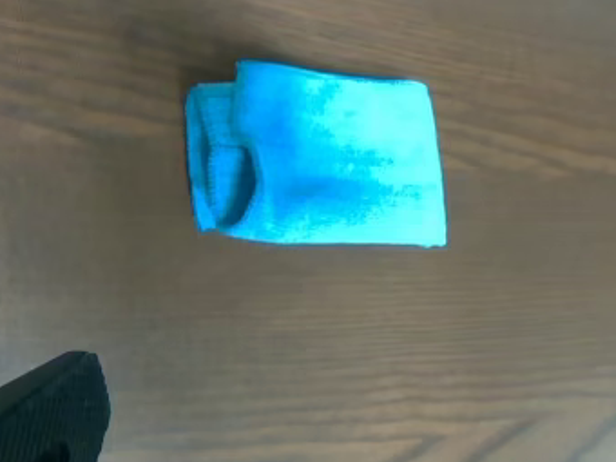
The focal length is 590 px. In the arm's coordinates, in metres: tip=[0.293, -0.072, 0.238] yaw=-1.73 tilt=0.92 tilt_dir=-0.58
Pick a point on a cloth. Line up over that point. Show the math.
Cloth: pixel (319, 154)
Going straight down, the gripper lands at: (136, 386)
Offset right in the image: about 0.079 m
Offset up in the image: about 0.129 m
Image right, in the arm's axes = (cos(yaw), sin(yaw)) = (cos(-1.73), sin(-1.73)) = (-0.159, -0.987)
Image up, in the arm's axes = (-sin(yaw), cos(yaw)) = (0.987, -0.159)
Move = offset right * image right + offset up * image up = 0.079 * (-0.159, -0.987) + 0.129 * (0.987, -0.159) = (0.115, -0.098) m
Target = tip + move = (0.293, -0.072) + (0.115, -0.098) = (0.408, -0.170) m
Distance to move = sqrt(0.115^2 + (-0.098)^2) = 0.151 m
Lined up before moving (within 0.02 m)? 0.151 >= 0.02, so no
